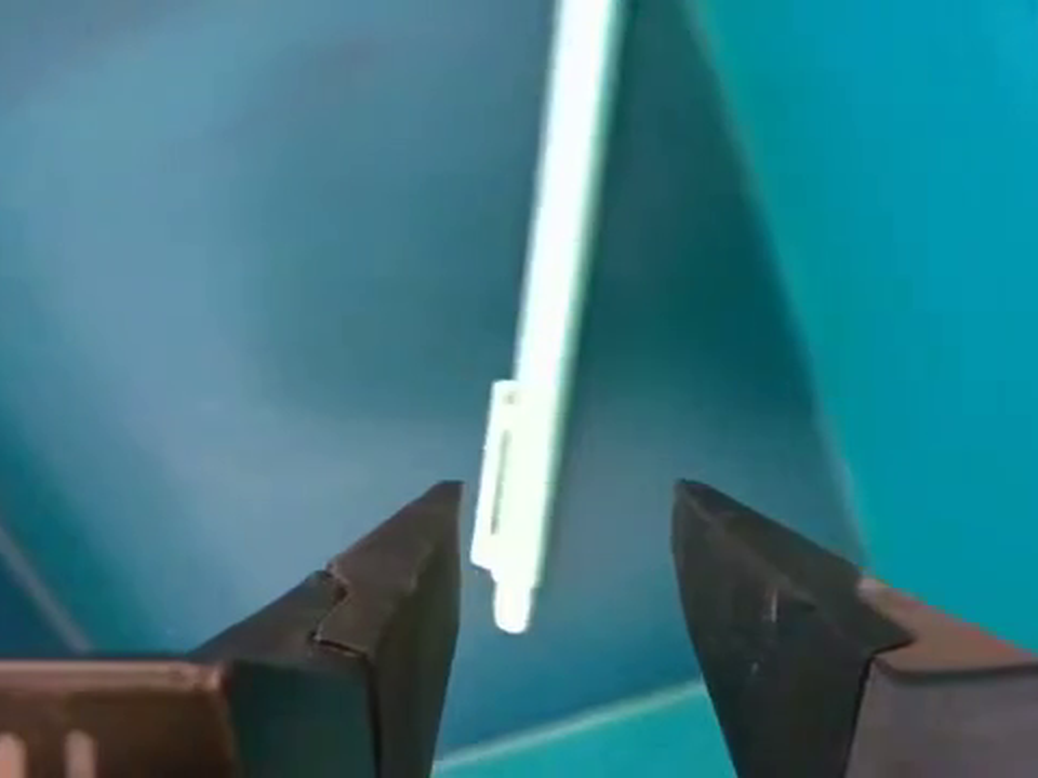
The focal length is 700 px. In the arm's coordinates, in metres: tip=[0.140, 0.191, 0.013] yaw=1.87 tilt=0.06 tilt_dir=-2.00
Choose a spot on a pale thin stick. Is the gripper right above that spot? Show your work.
Pale thin stick: at (546, 325)
Spot straight below the gripper: (576, 449)
Offset right in the image ≈ -0.007 m
Offset up in the image ≈ 0.025 m
Image right, in the arm's axes = (cos(yaw), sin(yaw)) = (cos(1.87), sin(1.87)) = (-0.295, 0.956)
Image up, in the arm's axes = (-sin(yaw), cos(yaw)) = (-0.956, -0.295)
Move = offset right × image right + offset up × image up = -0.007 × (-0.295, 0.956) + 0.025 × (-0.956, -0.295) = (-0.022, -0.014) m
Target = tip + move = (0.140, 0.191) + (-0.022, -0.014) = (0.118, 0.177) m
Distance to move = √((-0.022)² + (-0.014)²) = 0.026 m
Lined up (within 0.02 m)? 0.026 ≥ 0.02, so no
